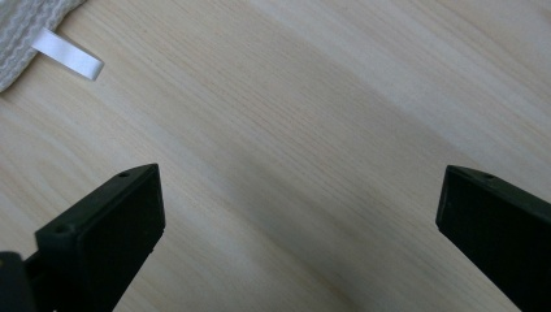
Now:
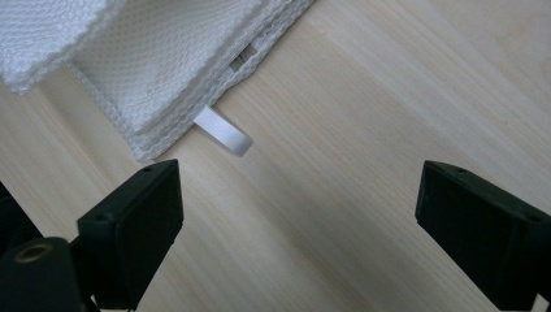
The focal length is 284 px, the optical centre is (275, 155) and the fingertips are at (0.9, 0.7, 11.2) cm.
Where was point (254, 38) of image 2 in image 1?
out of view
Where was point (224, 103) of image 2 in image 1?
[70, 27]
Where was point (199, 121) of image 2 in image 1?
[43, 48]
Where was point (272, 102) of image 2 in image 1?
[118, 19]
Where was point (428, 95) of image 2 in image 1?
out of view
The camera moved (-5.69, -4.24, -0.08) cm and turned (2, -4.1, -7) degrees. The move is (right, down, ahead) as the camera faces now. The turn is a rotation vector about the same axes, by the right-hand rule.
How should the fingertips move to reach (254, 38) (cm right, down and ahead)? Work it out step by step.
In image 1: out of view, so can't triangulate
Depth ≈ 14.8 cm
Right of the camera = (x − centre x) × depth ÷ focal length = (254 − 275) × 14.8 ÷ 284 = -1.1 cm
Down from the camera = (y − centre y) × depth ÷ focal length = (38 − 155) × 14.8 ÷ 284 = -6.1 cm
From the fingertips = (right, down, depth) − fingertips = (-1.1, -6.1, 14.8) − (0.9, 0.7, 11.2) = (-2.0, -6.8, 3.6) cm
Would the fingertips close on that exact spot? no
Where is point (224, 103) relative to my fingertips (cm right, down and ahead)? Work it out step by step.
In image 1: (70, 27)
Lens distortion: small
Without the rotation = (70, 27) rotated by (-2, 4.1, 7) degrees = (117, 23)
Parallax in x = 117 − 224 = -107 px
Pixels from centre = 117 − 275 = -158 px
Depth = (focal length × move right − pixels from centre × move ahead) ÷ parallax = (284 × (-5.69) − (-158) × (-0.08)) ÷ (-107) = (-1615.96 − 12.64) ÷ (-107) = -1628.6 ÷ (-107) = 15.2 cm
Right of the camera = (x − centre x) × depth ÷ focal length = (224 − 275) × 15.2 ÷ 284 = -2.7 cm
Down from the camera = (y − centre y) × depth ÷ focal length = (103 − 155) × 15.2 ÷ 284 = -2.8 cm
From the fingertips = (right, down, depth) − fingertips = (-2.7, -2.8, 15.2) − (0.9, 0.7, 11.2) = (-3.6, -3.5, 4.0) cm
Would the fingertips close on that exact spot? no
